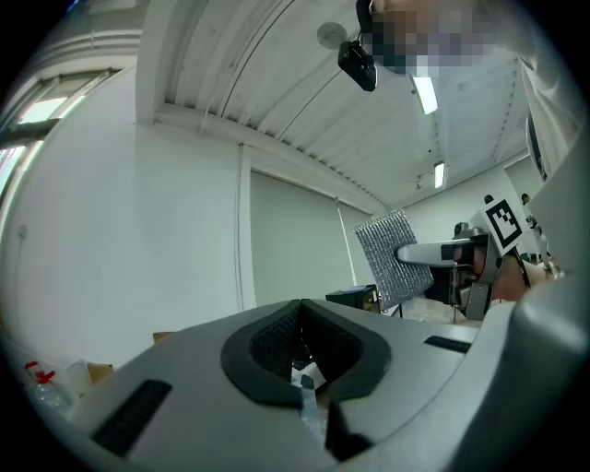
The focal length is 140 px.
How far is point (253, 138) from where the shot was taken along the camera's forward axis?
1.420 meters

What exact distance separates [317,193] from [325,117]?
1.191m

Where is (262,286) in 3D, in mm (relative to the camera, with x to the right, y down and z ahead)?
(-331, 492, 1229)

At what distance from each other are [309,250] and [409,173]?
2745mm

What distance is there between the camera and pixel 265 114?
1.233 meters

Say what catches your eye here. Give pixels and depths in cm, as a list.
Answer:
- scrubber [392,259]: 18.4 cm

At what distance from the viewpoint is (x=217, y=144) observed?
1.227m

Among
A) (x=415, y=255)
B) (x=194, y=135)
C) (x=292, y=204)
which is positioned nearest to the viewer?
(x=415, y=255)

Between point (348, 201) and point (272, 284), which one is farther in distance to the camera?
point (348, 201)

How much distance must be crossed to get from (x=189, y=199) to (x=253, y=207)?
0.654 m

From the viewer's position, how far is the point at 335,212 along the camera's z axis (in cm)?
249.5

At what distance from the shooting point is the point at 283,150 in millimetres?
1672

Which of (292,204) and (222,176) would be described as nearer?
(222,176)

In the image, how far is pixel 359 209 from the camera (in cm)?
323.5

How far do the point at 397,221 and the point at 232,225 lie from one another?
1.122 m

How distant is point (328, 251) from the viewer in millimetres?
2001

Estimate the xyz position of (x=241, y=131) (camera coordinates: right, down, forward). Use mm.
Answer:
(-653, -1178, 1325)

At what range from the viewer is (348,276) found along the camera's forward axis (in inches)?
82.91
